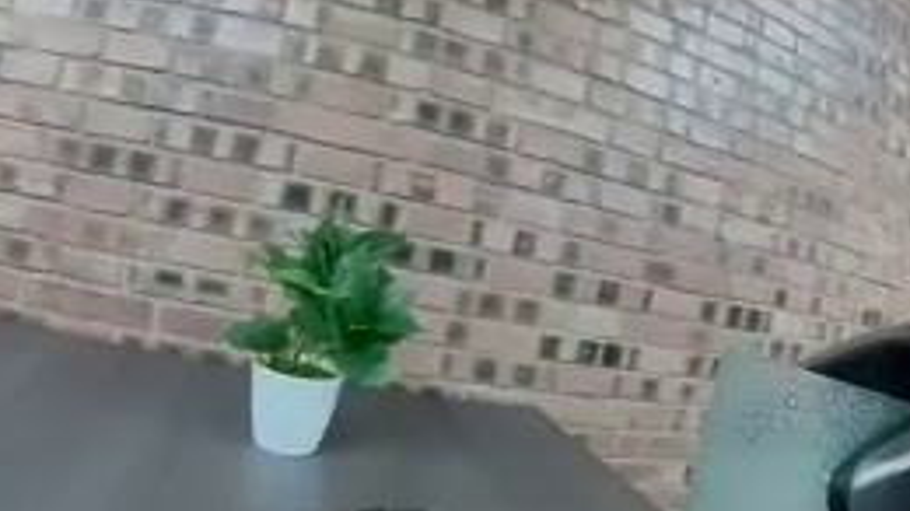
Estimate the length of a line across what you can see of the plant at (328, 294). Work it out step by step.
True size ≈ 17.2 cm
Edges: (310, 376), (345, 226)
Size in pixels = √((345 - 310)² + (376 - 226)²) = 154 px
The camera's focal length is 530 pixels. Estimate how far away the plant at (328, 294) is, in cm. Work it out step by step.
Distance = focal length × true size / size in pixels = 530 × 17.2 / 154 = 59.2 cm
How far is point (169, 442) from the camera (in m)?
0.523
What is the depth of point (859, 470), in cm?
11.8
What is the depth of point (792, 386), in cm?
14.3
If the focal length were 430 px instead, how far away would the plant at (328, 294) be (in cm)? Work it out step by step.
Distance = focal length × true size / size in pixels = 430 × 17.2 / 154 = 48.0 cm
